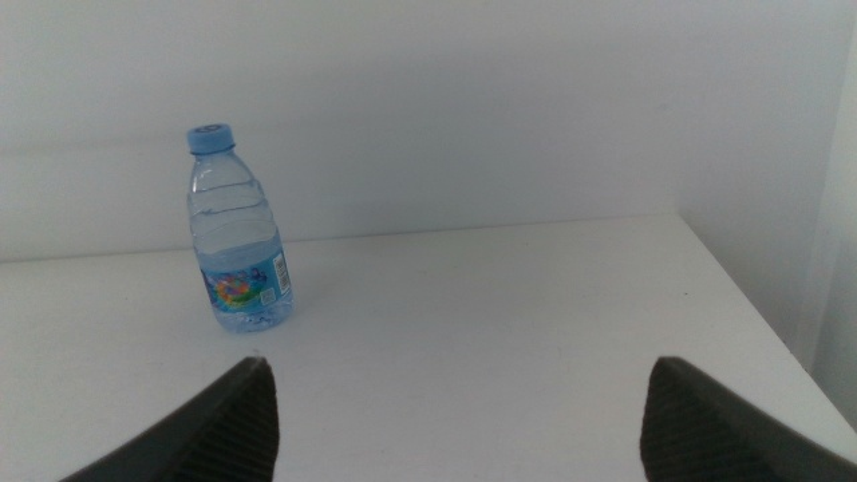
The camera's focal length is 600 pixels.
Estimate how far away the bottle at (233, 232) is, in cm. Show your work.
Physical span ≈ 16.8 cm
Opposite edges: (201, 127), (263, 328)
Span in pixels = sqrt((263 - 201)^2 + (328 - 127)^2) = 210 px
Distance from the camera = focal length * physical span / span in pixels = 600 * 16.8 / 210 = 48.0 cm
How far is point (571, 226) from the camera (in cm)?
64.6
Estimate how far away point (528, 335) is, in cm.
46.5
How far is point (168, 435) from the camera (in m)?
0.086
